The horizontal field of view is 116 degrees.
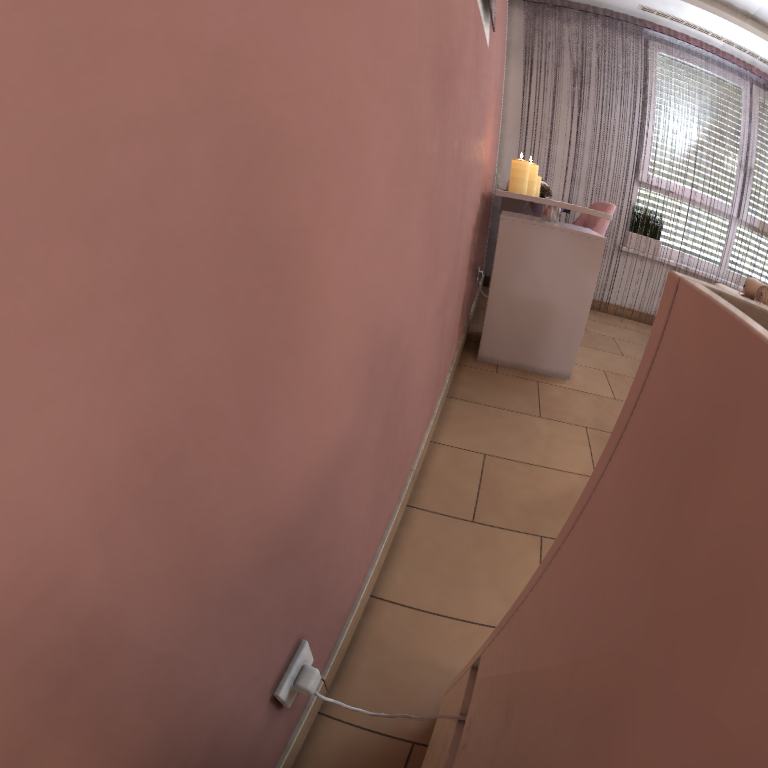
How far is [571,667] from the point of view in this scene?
0.501 ft

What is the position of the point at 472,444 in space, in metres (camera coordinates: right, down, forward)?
(0.301, 0.206, 1.260)

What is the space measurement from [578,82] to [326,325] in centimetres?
310.3

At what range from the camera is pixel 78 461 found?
10.5cm

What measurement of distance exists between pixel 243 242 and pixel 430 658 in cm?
80.8

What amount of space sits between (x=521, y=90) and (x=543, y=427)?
250.1 cm

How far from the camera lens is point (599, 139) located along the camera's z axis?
202.3 centimetres

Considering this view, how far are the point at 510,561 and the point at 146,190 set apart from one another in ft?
3.28

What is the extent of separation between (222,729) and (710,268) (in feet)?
12.39

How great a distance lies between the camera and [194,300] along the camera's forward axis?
15.2cm

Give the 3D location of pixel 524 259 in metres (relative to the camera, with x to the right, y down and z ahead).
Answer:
(0.606, -0.537, 1.506)

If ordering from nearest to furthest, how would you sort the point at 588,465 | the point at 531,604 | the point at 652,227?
the point at 531,604
the point at 588,465
the point at 652,227

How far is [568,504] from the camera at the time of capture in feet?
3.36

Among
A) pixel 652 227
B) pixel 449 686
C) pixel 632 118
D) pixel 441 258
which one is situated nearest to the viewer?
pixel 449 686

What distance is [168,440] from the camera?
153mm

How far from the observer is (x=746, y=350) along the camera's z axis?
8.9 cm

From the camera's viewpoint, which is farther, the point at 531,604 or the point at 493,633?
the point at 493,633

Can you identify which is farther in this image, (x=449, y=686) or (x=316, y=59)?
(x=449, y=686)

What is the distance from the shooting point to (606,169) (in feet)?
7.22

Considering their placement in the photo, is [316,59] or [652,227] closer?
[316,59]

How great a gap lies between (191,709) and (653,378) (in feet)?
1.20

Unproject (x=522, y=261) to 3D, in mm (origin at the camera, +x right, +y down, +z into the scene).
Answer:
(598, -529, 1513)

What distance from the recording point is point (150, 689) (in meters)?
0.14
